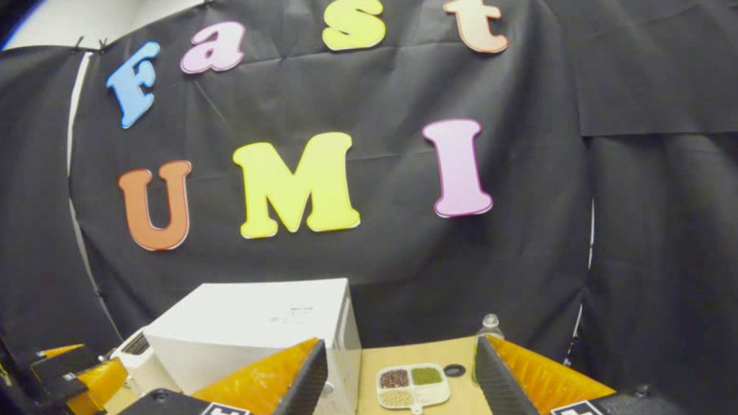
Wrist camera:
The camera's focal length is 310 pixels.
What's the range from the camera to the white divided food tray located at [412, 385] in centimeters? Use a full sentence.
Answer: The white divided food tray located at [412, 385] lies at roughly 52.6 centimetres from the camera.
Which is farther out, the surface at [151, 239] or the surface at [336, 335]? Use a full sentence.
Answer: Between the surface at [151, 239] and the surface at [336, 335], the greater distance from the camera belongs to the surface at [151, 239].
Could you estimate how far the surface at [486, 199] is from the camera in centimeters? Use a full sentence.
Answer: The surface at [486, 199] lies at roughly 76.9 centimetres from the camera.
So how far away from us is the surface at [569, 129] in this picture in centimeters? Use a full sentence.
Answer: In camera coordinates, the surface at [569, 129] has a depth of 71.3 centimetres.
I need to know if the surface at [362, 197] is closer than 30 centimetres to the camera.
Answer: no
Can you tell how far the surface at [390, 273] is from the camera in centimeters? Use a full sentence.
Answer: The camera sees the surface at [390, 273] at a depth of 81.1 centimetres.
